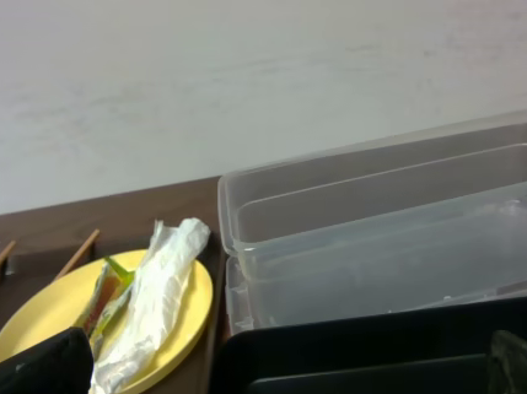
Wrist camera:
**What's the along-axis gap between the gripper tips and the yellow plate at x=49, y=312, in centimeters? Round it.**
It's 23cm.

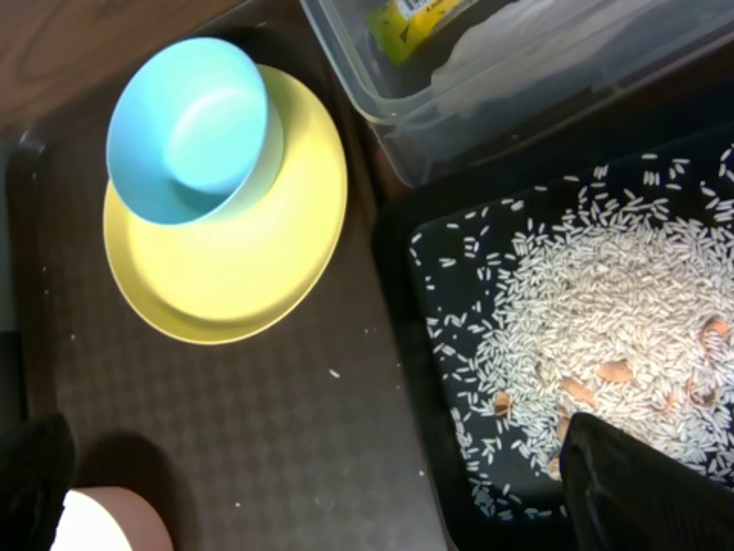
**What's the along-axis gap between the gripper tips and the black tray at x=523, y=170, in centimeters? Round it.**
It's 19cm.

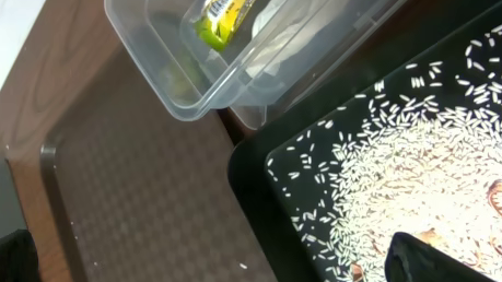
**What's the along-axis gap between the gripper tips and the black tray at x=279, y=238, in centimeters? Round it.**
It's 14cm.

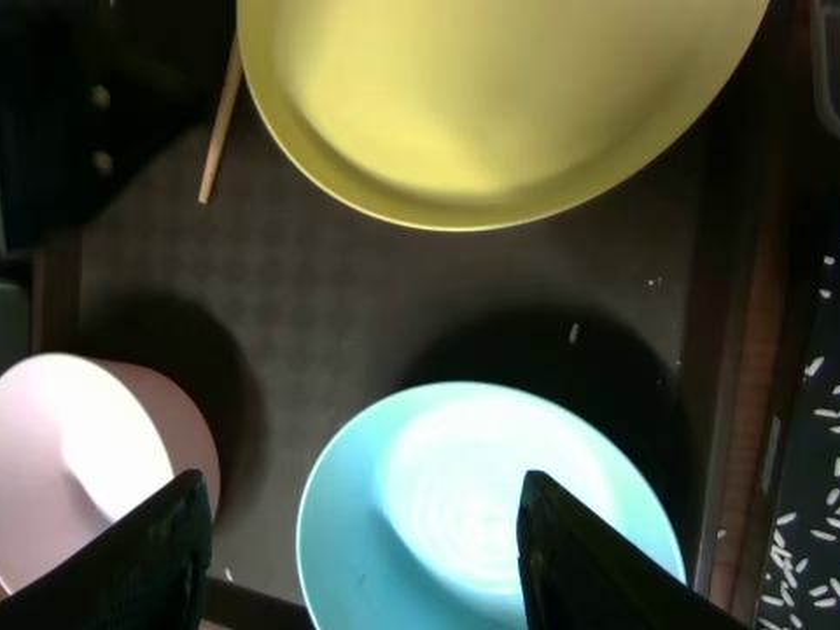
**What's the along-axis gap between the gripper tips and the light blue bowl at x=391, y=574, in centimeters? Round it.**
It's 9cm.

